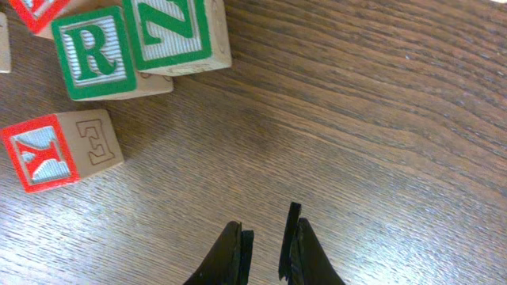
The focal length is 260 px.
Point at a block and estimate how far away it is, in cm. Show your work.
Location: (62, 146)
Endpoints: (52, 114), (72, 183)
Span in the image = √((72 - 52)² + (183 - 114)²) = 72 px
Actual span ≈ 2.9 cm
Distance = focal length · actual span / span in the image = 260 · 2.9 / 72 = 10.5 cm
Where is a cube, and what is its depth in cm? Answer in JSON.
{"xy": [103, 77], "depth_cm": 9.5}
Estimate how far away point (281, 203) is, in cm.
12.7
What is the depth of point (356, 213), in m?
0.122
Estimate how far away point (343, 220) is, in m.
0.124
